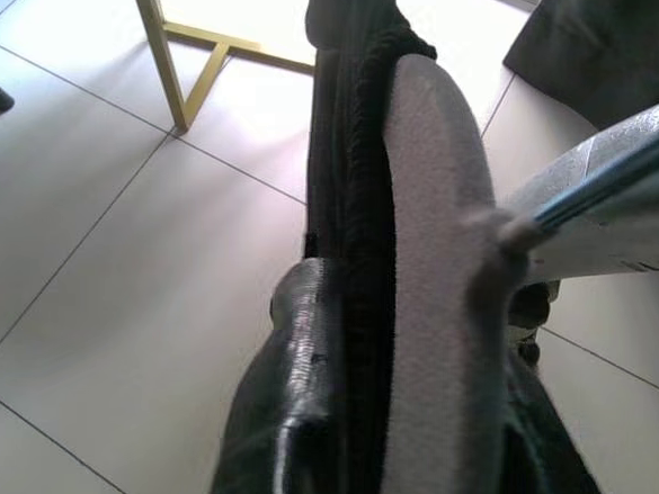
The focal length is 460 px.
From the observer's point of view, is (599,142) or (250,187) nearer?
(599,142)

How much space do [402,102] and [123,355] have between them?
2.739ft

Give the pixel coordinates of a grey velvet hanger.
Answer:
(434,251)

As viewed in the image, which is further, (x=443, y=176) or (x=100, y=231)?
(x=100, y=231)

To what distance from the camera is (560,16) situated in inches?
36.84

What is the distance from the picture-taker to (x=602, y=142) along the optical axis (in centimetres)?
30.8

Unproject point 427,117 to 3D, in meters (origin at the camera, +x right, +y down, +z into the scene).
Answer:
(0.016, -0.021, 0.073)

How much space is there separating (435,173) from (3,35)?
1305 mm

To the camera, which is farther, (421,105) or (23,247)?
(23,247)

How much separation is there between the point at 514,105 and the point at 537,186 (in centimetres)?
79.8

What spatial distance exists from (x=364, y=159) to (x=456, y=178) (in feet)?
0.094

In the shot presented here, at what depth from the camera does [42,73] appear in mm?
984

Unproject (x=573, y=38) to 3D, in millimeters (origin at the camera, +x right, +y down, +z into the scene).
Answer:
(517, -441, 943)

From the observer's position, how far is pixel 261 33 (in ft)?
3.470

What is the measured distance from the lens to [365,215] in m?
0.086

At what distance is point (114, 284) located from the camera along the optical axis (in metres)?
0.831

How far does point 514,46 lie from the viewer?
1.054 metres

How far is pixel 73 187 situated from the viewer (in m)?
0.889
